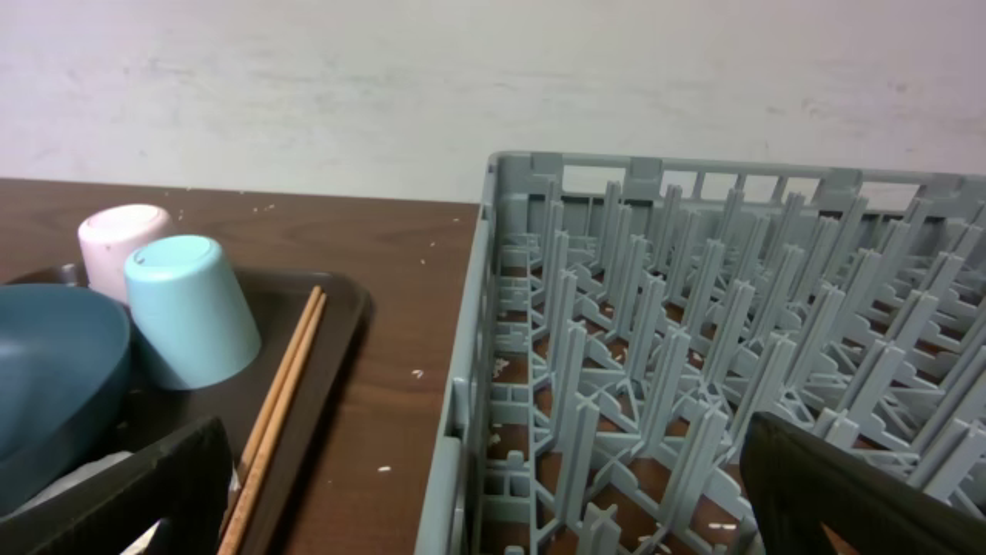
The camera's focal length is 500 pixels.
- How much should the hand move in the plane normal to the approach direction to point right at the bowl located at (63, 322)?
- To line the gripper up with the bowl located at (63, 322) in its own frame, it should move 11.7in left and 4.0in down.
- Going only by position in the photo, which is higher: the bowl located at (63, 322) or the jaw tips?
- The bowl located at (63, 322) is higher in the photo.
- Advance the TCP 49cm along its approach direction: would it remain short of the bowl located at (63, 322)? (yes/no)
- no
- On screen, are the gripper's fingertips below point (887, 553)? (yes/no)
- No.
